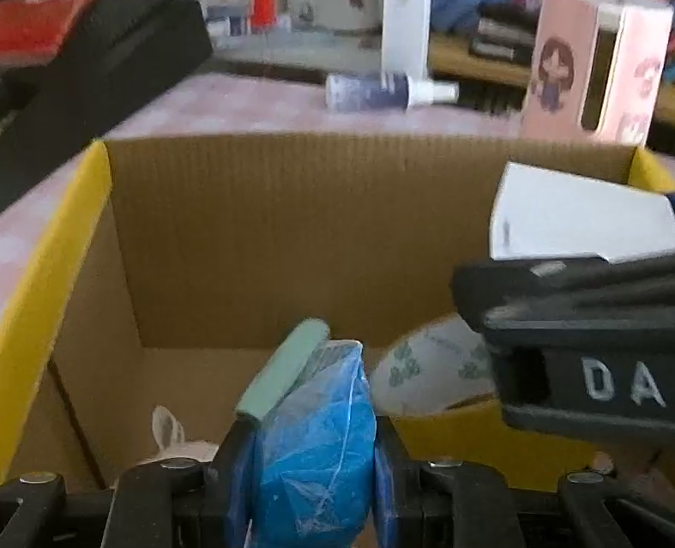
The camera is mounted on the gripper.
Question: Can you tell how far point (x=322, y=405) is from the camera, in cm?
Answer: 12.4

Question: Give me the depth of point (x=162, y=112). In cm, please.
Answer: 54.7

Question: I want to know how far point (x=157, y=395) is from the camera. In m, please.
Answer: 0.290

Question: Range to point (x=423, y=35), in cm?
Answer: 54.5

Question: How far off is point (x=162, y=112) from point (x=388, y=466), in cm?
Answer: 50.4

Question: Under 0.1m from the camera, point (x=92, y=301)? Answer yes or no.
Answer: No.

